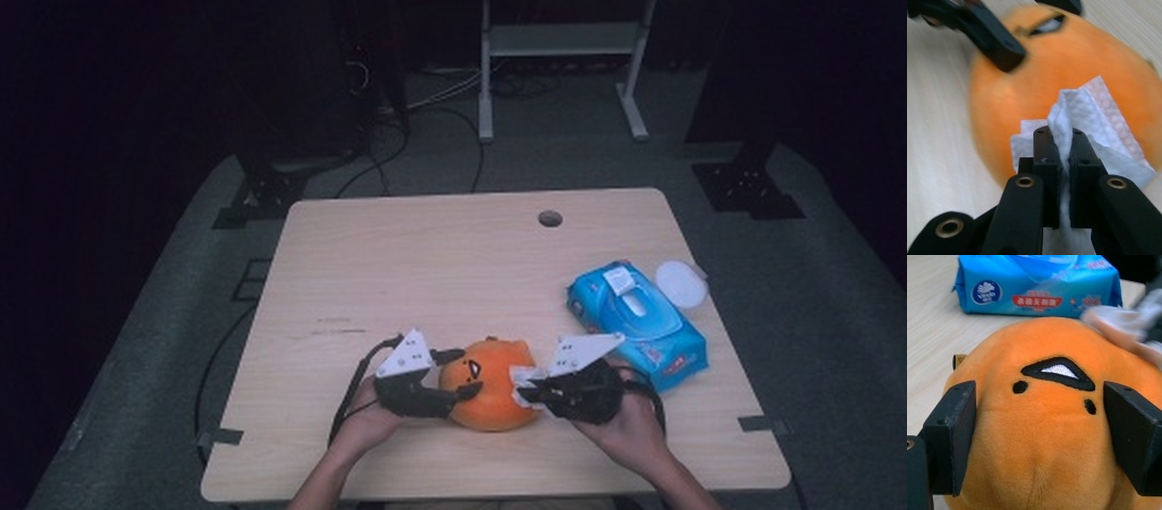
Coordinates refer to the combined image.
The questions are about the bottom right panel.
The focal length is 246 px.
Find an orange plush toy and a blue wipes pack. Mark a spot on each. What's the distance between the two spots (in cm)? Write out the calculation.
Orange plush toy: pixel (1055, 417), depth ≈ 8.1 cm
Blue wipes pack: pixel (1037, 281), depth ≈ 28.1 cm
Difference across the image ≈ 12.8 cm
Depth difference = 28.1 − 8.1 = 20.0 cm
Straight-line distance = √(difference across the image² + depth difference²) = √(12.8² + 20.0²) = 23.7 cm
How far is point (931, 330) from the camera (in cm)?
28.4
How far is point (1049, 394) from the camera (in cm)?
8.5
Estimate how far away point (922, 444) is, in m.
0.07
